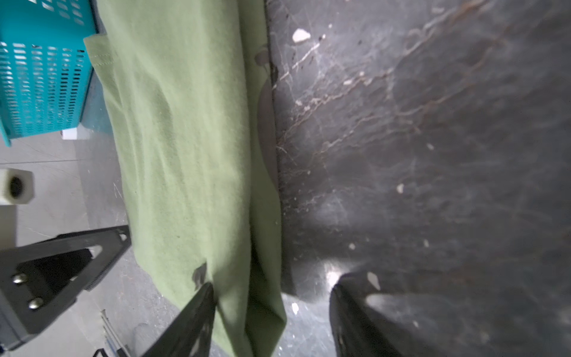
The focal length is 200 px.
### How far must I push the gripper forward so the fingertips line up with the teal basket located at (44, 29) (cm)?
roughly 21.2 centimeters

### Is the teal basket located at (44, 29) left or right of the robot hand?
left

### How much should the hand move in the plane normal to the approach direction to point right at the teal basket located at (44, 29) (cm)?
25.4 centimeters to the left and 12.7 centimeters up

